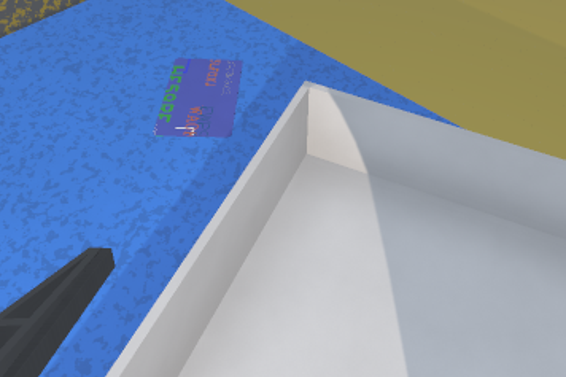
Where is point <65, 50> left-right relative to the gripper fingers, and how far in m?
Answer:
left: 0.232 meters
tcp to the card along the approach axis, how far
Report lengths in m.
Answer:
0.281 meters
Can you confirm the card lies to the right of the end effector? (Y/N)
Answer:
N
In this picture, how far from the camera is point <65, 50> in m?
Answer:
0.425 meters
Suppose you drive the end effector forward by 0.2 meters. Would you still come up short of point <296, 45>? (Y/N)
Answer:
Y
